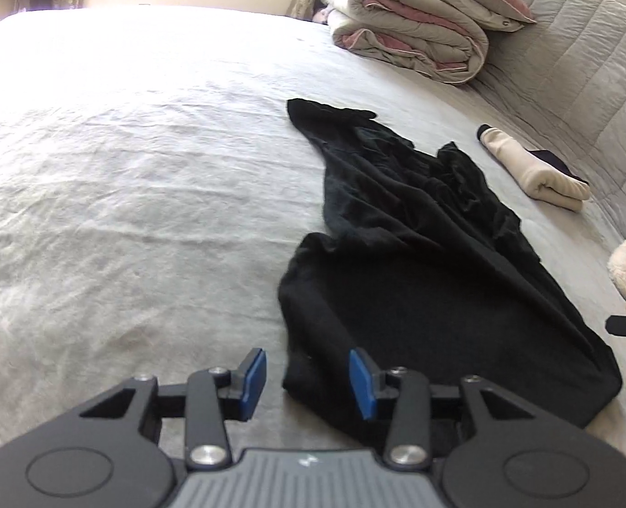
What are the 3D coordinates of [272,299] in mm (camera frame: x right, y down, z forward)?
(-25, 29, 214)

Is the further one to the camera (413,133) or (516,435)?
(413,133)

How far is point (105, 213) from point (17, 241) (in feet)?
0.25

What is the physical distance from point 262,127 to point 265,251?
0.662ft

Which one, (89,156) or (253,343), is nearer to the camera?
(253,343)

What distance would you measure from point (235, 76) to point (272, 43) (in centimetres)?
34.9

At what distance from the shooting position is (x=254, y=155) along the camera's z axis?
32.6 centimetres

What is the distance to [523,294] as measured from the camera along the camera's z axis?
254 millimetres

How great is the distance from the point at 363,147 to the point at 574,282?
324 mm

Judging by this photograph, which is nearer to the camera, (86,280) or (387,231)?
(86,280)

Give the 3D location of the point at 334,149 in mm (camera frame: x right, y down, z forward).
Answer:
(23, -113, 357)

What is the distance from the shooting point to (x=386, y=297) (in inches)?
8.86

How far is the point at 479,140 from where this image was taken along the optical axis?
0.59 m

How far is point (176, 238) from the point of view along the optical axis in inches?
8.83

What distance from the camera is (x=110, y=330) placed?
162 mm

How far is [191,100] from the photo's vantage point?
1.263 ft

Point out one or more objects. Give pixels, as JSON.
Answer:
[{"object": "quilted headboard", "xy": [586, 68]}]

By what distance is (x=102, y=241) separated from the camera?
202 millimetres
